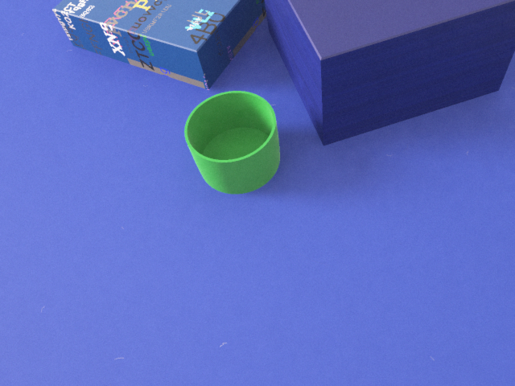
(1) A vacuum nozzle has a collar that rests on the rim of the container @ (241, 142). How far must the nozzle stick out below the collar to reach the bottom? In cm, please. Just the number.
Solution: 3.1
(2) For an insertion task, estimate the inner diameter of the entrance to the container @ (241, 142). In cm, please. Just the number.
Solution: 5.1
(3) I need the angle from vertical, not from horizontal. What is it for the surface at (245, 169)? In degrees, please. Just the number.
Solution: 1
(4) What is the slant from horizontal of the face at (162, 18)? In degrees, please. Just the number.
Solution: 0
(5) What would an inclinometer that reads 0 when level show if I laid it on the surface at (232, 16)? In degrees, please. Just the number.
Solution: 89
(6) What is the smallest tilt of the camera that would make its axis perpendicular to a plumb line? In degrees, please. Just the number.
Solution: 56
